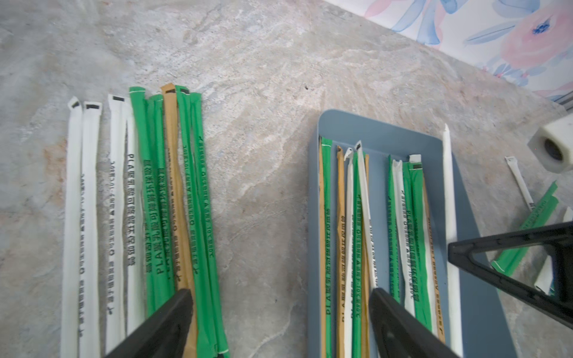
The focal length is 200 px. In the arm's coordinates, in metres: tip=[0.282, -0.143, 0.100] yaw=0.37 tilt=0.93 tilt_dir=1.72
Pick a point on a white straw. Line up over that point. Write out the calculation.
White straw: at (448, 186)
Where the gripper would land: (254, 288)
Error right in the picture ~ 0.168 m
Error up in the picture ~ 0.082 m
Picture right, in the arm's axes = (cos(yaw), sin(yaw)) = (cos(0.37), sin(0.37)) = (0.932, 0.362)
Picture up, in the arm's axes = (-sin(yaw), cos(yaw)) = (-0.362, 0.932)
Move = error right * picture right + error up * picture up = 0.168 * (0.932, 0.362) + 0.082 * (-0.362, 0.932) = (0.127, 0.137) m
Goal = tip + move = (0.282, -0.143) + (0.127, 0.137) = (0.409, -0.006) m
Length of the move = sqrt(0.127**2 + 0.137**2) = 0.187 m
Lined up before the move (within 0.02 m)? 0.187 >= 0.02, so no
